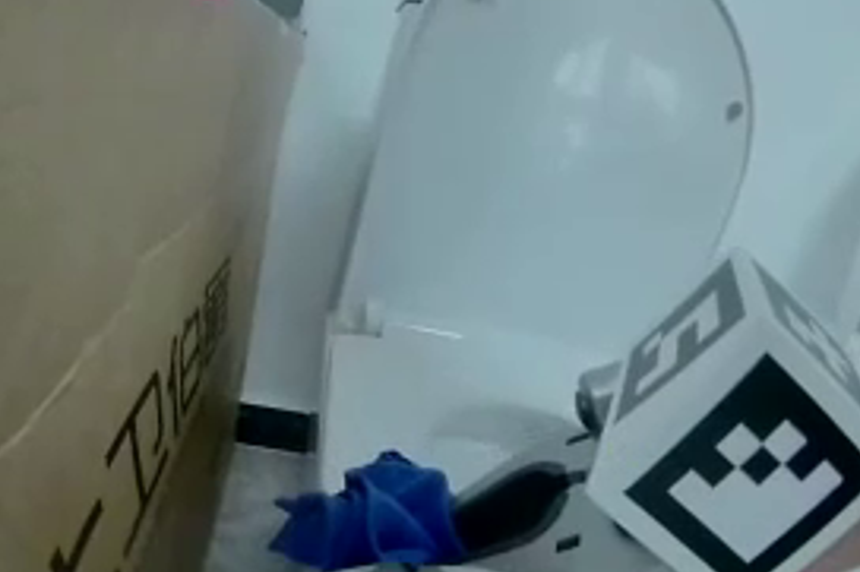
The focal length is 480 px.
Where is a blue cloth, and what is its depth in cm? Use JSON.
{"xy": [396, 513], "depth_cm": 20.1}
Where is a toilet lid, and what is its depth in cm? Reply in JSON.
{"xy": [564, 112], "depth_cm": 38.1}
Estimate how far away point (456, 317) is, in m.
0.462
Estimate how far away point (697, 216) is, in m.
0.431
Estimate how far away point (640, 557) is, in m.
0.128
